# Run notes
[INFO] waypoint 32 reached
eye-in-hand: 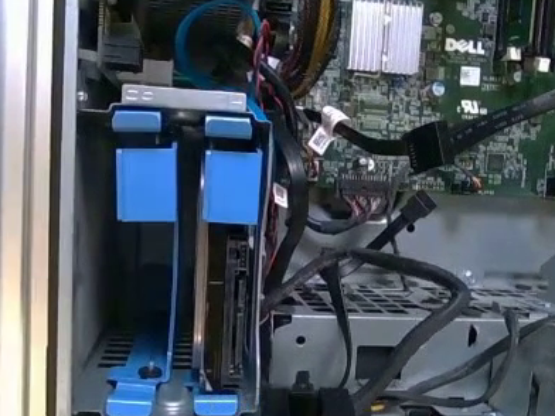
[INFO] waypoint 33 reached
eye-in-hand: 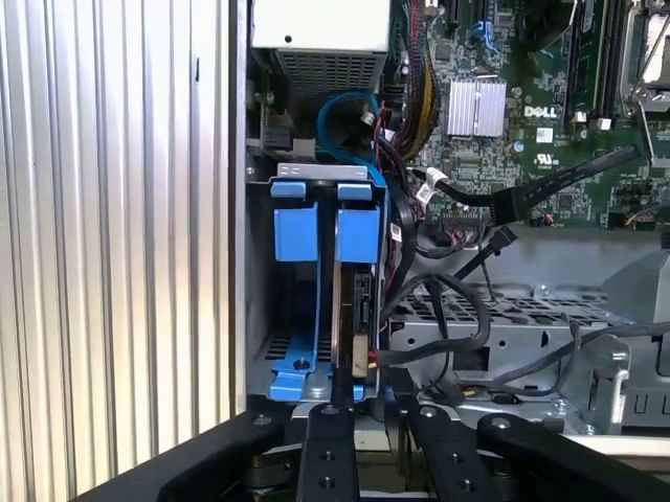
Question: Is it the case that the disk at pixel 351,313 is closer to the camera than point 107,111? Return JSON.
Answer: {"value": true}

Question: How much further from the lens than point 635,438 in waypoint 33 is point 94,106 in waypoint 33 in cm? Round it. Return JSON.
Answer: {"value_cm": 14}

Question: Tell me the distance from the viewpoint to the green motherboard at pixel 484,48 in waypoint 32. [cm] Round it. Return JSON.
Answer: {"value_cm": 36}

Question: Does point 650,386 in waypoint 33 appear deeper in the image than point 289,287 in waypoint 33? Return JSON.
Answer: {"value": false}

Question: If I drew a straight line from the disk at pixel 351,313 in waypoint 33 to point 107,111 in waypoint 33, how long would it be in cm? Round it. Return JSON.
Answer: {"value_cm": 29}

